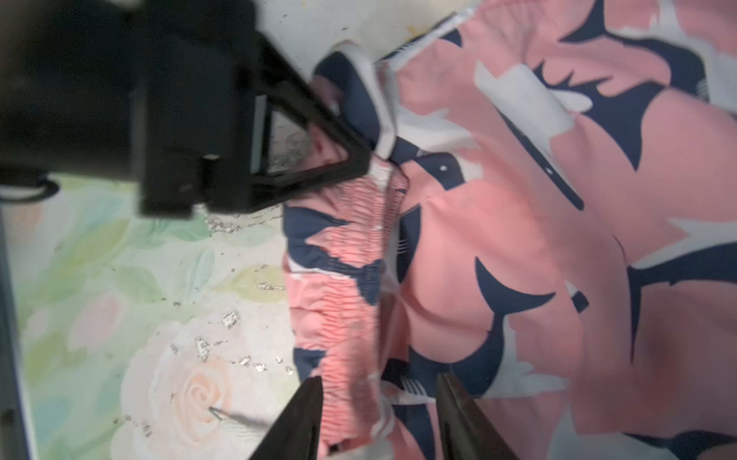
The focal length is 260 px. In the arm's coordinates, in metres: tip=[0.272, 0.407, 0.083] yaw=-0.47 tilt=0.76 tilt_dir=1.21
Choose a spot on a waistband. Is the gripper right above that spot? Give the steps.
Waistband: pixel (351, 278)
Spot straight below the gripper: (376, 368)
Offset right in the picture ≈ -0.011 m
Offset up in the picture ≈ 0.038 m
Picture right, in the arm's axes = (cos(yaw), sin(yaw)) = (cos(-0.47), sin(-0.47)) = (0.892, -0.453)
Picture up, in the arm's axes = (-sin(yaw), cos(yaw)) = (0.453, 0.892)
Move = offset right × picture right + offset up × picture up = -0.011 × (0.892, -0.453) + 0.038 × (0.453, 0.892) = (0.007, 0.039) m
New position = tip + move = (0.272, 0.407) + (0.007, 0.039) = (0.279, 0.446) m
Distance to move = √(0.007² + 0.039²) = 0.040 m
Lined up (within 0.02 m)? 0.040 ≥ 0.02, so no
